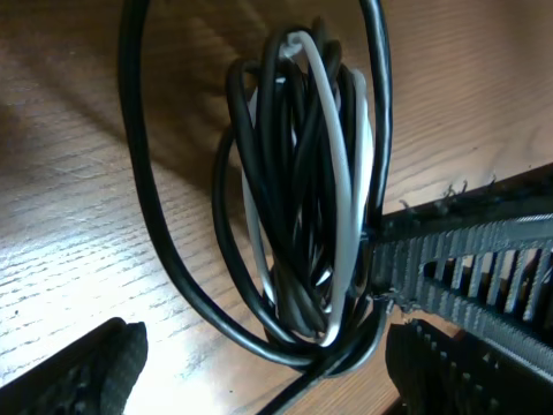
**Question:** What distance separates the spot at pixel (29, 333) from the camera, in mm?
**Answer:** 134

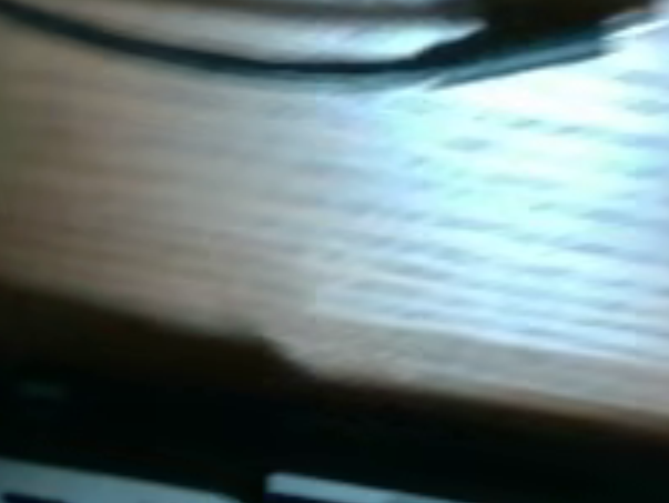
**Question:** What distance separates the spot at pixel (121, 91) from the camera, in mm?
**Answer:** 176

